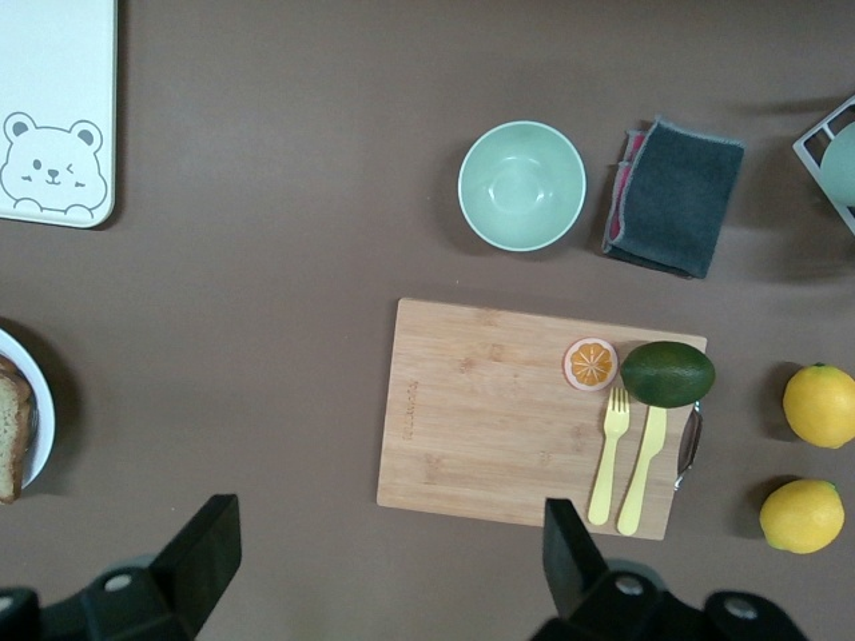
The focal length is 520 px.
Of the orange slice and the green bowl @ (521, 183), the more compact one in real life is the orange slice.
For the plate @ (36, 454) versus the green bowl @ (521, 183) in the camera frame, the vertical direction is down.
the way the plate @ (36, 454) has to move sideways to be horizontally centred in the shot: right.
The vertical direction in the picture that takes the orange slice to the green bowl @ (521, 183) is up.
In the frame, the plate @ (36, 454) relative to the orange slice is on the left.
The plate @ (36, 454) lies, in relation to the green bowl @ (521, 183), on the left side of it in the image.
